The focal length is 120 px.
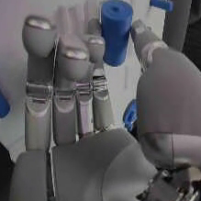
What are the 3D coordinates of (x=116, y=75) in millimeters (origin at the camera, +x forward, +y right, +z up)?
(216, 28, 35)

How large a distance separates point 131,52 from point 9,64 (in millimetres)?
192

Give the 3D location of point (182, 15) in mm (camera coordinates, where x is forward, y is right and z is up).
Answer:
(370, 328, 257)

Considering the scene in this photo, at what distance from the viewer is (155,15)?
0.22 metres

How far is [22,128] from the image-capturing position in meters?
0.14

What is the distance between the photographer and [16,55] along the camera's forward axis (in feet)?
0.33

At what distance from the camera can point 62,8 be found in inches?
4.16

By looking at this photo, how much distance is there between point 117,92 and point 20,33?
0.624 feet

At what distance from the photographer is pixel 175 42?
43.5 centimetres

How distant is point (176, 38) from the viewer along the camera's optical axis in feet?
1.37

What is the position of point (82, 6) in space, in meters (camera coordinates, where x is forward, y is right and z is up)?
(0.117, -0.022, 0.080)

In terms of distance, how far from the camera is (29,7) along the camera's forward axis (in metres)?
0.09

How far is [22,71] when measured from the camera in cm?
11.1

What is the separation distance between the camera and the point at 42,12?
9.6 centimetres

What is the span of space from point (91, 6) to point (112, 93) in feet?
0.45
